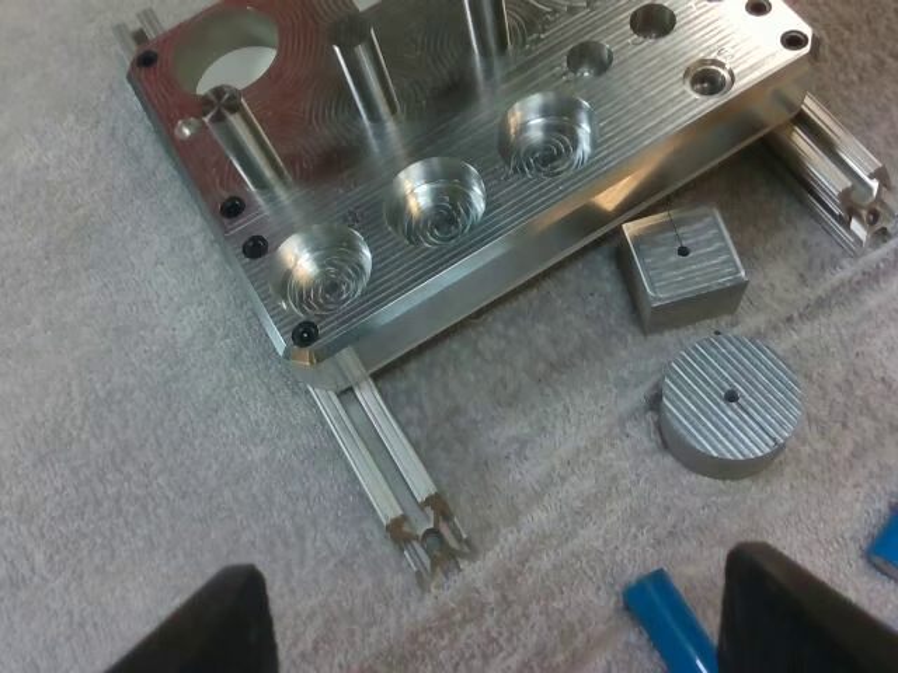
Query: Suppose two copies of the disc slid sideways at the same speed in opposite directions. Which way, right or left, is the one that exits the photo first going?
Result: right
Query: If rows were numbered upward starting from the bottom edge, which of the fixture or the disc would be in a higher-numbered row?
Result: the fixture
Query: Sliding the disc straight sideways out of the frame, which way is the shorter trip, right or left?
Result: right
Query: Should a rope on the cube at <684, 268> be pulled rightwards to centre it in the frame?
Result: no
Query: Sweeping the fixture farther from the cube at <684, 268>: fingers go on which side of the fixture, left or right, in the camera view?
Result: right
